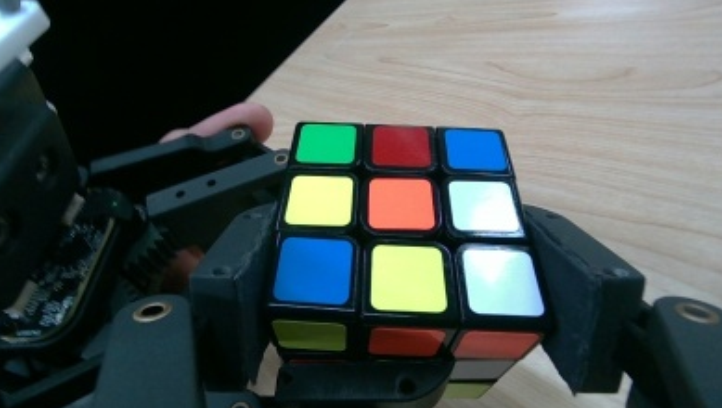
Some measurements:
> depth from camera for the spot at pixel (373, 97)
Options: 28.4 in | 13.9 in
13.9 in
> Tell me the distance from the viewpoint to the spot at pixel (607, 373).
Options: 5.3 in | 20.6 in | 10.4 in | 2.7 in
2.7 in
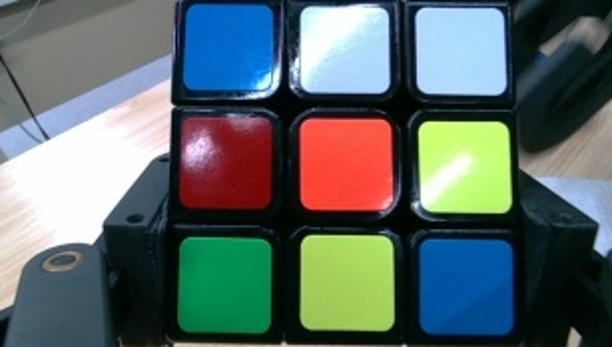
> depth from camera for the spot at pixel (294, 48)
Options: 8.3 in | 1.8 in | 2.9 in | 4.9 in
2.9 in
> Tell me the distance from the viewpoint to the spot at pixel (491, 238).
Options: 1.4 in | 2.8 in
2.8 in
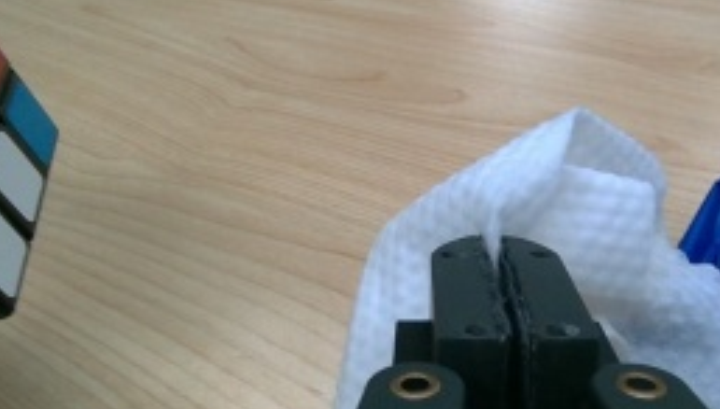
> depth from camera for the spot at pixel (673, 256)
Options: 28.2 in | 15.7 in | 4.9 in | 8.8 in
4.9 in
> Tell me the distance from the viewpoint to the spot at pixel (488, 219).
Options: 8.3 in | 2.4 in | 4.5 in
4.5 in
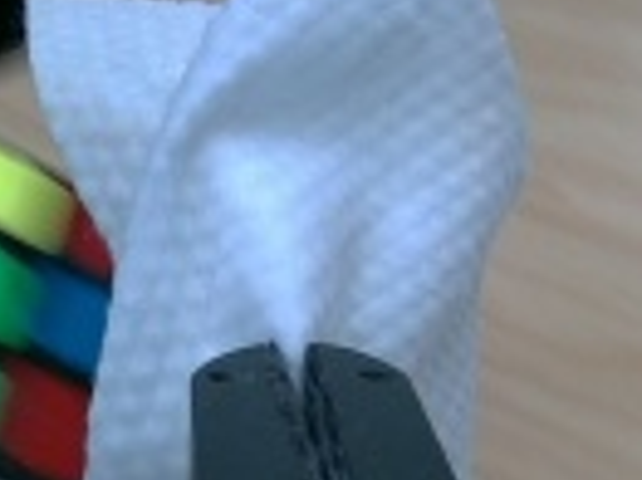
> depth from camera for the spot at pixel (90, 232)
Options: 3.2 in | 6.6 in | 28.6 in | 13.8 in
6.6 in
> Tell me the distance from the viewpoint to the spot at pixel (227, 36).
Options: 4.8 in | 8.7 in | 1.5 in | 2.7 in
4.8 in
